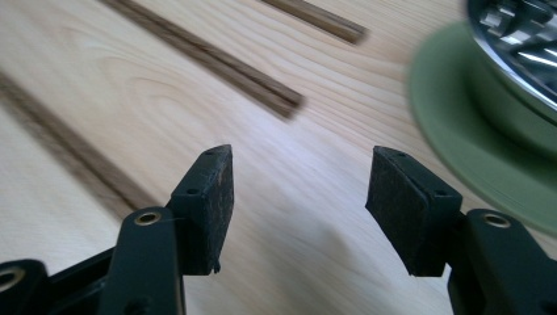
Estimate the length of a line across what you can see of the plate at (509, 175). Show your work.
Real size ≈ 12.2 cm
Edge pixels: (423, 46), (542, 230)
Size in pixels = √((542 − 423)² + (230 − 46)²) = 219 px
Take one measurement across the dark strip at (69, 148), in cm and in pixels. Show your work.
Real size ≈ 1.6 cm
Edge pixels: (59, 161), (80, 136)
Size in pixels = √((80 − 59)² + (161 − 136)²) = 33 px
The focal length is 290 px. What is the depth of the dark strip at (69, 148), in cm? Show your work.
Distance from the camera = focal length × real size ÷ size in pixels = 290 × 1.6 ÷ 33 = 14.1 cm
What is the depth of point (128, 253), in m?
0.057
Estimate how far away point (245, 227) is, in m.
0.127
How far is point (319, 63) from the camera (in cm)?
17.9
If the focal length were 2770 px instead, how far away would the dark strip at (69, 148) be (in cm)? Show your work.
Distance from the camera = focal length × real size ÷ size in pixels = 2770 × 1.6 ÷ 33 = 134.3 cm
